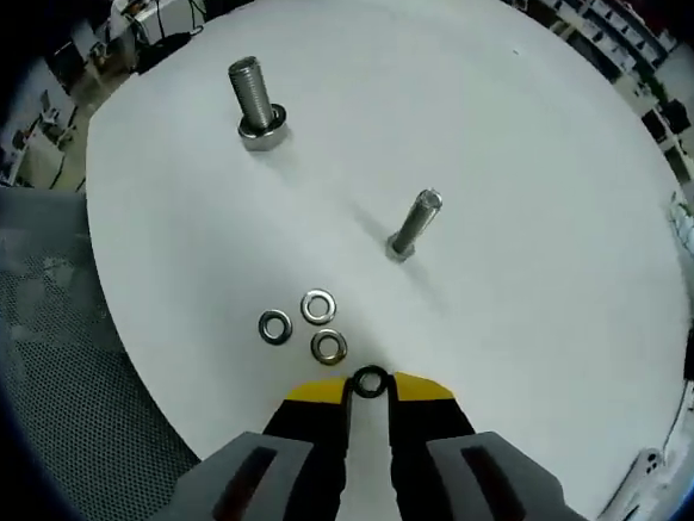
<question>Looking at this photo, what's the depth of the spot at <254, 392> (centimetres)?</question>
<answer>12.3</answer>
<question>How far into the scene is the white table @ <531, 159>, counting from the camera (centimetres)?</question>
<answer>16.5</answer>
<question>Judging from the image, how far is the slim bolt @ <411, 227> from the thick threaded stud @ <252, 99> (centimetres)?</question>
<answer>12.2</answer>
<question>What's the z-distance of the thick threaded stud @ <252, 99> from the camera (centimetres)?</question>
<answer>12.4</answer>
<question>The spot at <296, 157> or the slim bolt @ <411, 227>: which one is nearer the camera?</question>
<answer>slim bolt @ <411, 227></answer>
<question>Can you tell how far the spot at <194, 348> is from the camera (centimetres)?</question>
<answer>12.8</answer>
